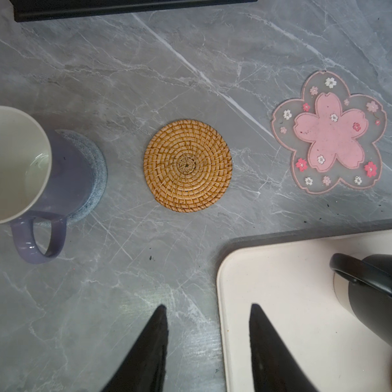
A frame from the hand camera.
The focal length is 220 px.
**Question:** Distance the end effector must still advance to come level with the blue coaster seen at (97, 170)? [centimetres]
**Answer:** The blue coaster seen at (97, 170): 18.4 centimetres.

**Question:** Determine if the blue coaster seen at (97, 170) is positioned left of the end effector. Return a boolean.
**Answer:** True

